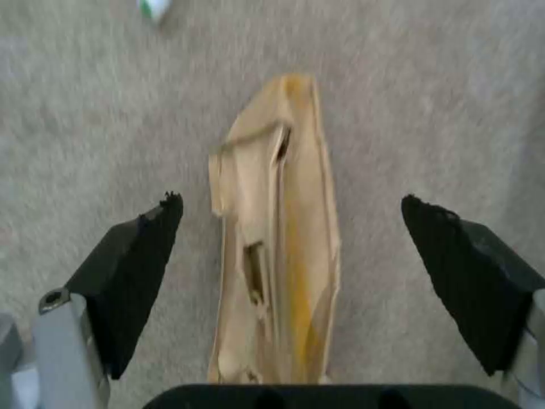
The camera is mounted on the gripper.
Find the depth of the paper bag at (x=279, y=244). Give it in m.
0.166
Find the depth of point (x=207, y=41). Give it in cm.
22.8
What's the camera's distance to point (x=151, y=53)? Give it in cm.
21.9
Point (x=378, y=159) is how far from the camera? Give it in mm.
240
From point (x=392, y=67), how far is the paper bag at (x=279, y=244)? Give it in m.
0.179
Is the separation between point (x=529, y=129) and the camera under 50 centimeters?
yes
